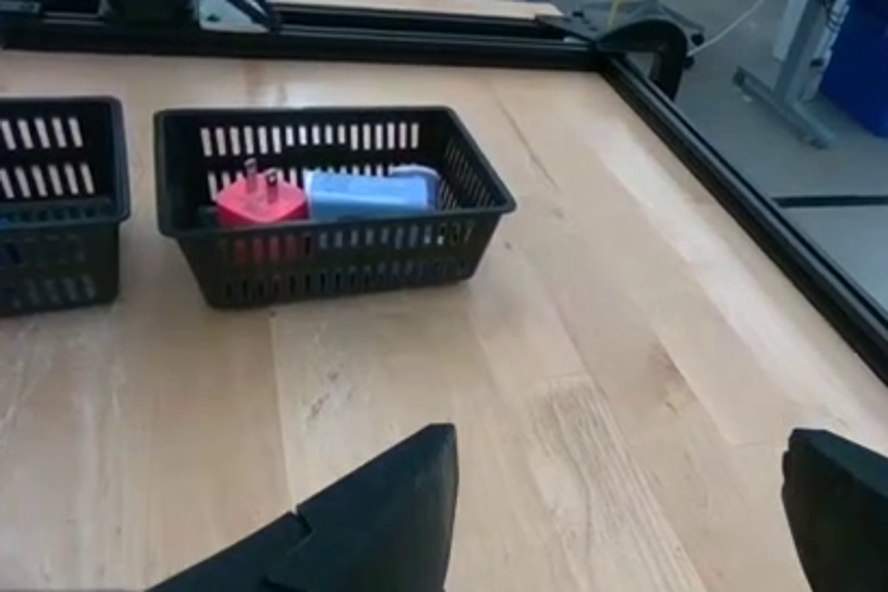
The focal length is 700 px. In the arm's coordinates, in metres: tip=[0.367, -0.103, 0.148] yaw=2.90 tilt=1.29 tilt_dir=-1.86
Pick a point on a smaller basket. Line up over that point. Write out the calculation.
Smaller basket: pixel (293, 261)
Spot straight below the gripper: below the picture
Gap right in the picture: about -0.110 m
Gap up in the picture: about 0.189 m
Picture right, in the arm's axes = (cos(yaw), sin(yaw)) = (cos(2.90), sin(2.90)) = (-0.971, 0.239)
Picture up, in the arm's axes = (-sin(yaw), cos(yaw)) = (-0.239, -0.971)
Move = gap right * picture right + gap up * picture up = -0.110 * (-0.971, 0.239) + 0.189 * (-0.239, -0.971) = (0.062, -0.210) m
Target = tip + move = (0.367, -0.103) + (0.062, -0.210) = (0.429, -0.313) m
Length of the move = sqrt(0.062^2 + (-0.210)^2) = 0.219 m
Lined up before the move (within 0.02 m)? 0.219 >= 0.02, so no
